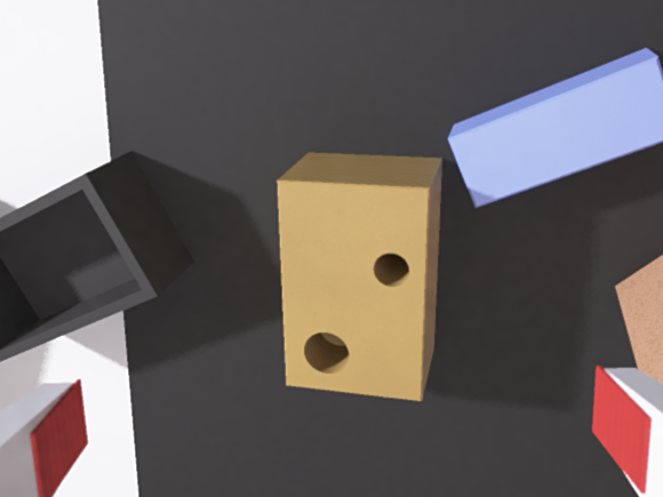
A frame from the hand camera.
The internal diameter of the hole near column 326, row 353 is 16 mm.
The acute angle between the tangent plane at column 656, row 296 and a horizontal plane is 90 deg.
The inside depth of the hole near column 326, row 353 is 21 mm.
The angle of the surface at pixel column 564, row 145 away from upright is 90 deg.
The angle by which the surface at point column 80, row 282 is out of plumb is 90 deg.
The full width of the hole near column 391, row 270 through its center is 12 mm.
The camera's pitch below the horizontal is 65 deg.
